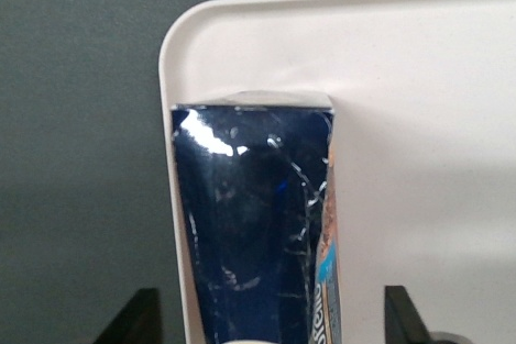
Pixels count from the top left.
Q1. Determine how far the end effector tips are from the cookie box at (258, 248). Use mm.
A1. 53 mm.

